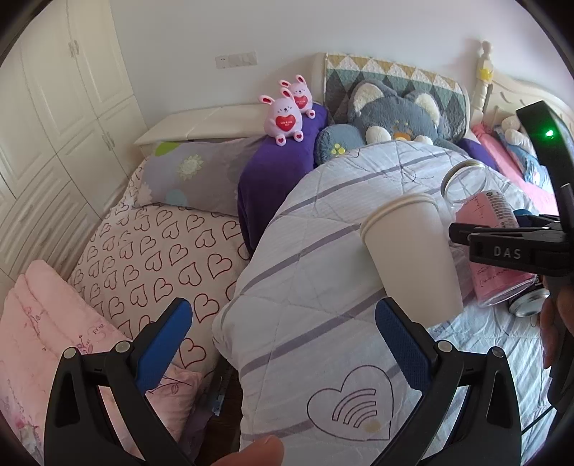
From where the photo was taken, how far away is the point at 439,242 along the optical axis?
0.13 metres

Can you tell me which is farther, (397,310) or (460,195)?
(460,195)

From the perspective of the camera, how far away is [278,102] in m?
0.54

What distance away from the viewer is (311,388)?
0.420 ft

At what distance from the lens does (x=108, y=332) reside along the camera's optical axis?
0.40 metres

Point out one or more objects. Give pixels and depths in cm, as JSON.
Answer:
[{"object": "white cup", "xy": [412, 251], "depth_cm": 12.9}]

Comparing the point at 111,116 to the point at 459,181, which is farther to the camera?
the point at 111,116

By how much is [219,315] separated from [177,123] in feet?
4.35

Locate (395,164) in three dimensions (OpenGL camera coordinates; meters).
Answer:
(0.164, 0.103, -0.277)

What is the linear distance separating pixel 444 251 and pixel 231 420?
87.4cm

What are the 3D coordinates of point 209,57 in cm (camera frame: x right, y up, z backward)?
(-42.4, 104.7, -92.6)

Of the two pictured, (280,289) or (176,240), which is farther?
(176,240)

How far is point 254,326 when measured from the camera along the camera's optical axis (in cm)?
16.6

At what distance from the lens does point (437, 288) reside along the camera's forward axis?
0.12 meters

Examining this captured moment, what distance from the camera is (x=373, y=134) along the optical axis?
0.68 metres

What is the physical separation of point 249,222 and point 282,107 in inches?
13.36

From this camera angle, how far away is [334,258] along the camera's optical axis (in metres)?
0.19

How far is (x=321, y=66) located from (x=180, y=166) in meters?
0.75
